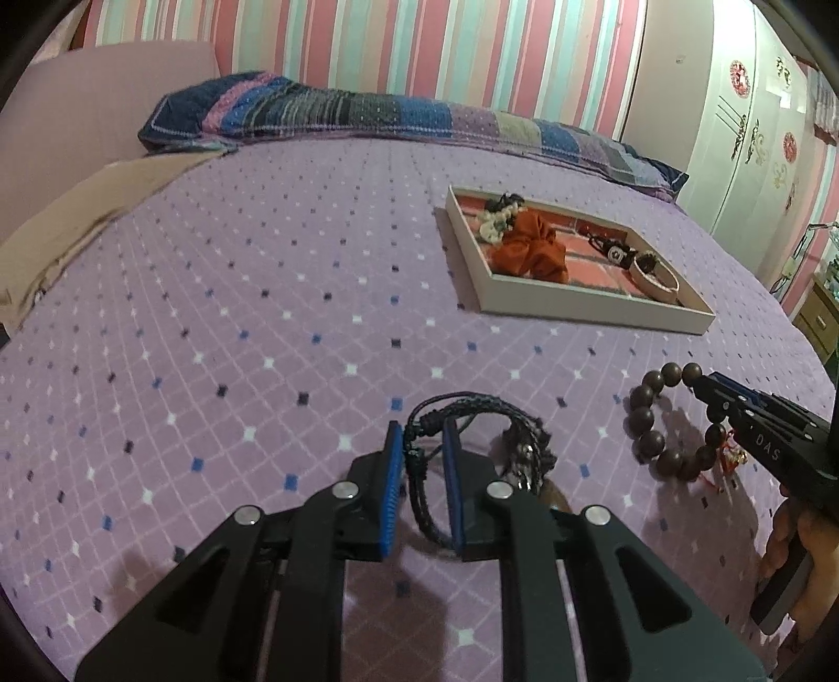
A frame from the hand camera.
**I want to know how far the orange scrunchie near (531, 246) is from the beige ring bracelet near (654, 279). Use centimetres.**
Somewhere around 25.1cm.

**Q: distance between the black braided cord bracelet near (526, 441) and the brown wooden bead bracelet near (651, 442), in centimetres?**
The distance is about 10.7cm.

